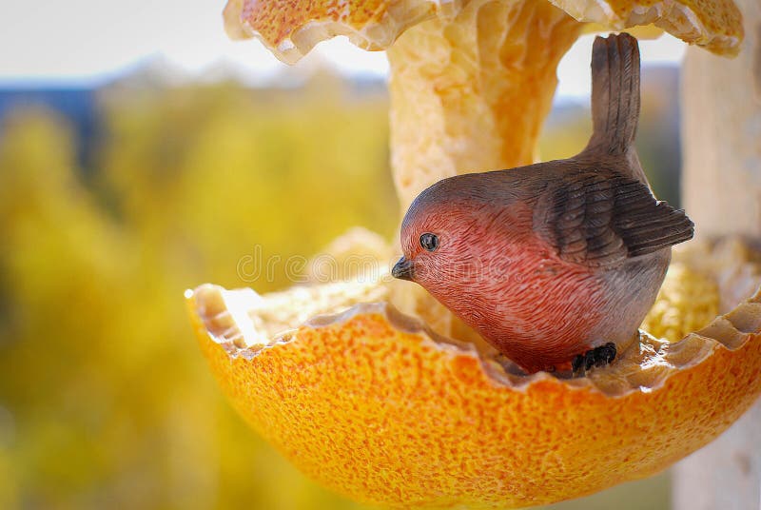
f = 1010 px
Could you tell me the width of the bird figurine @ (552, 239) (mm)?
59
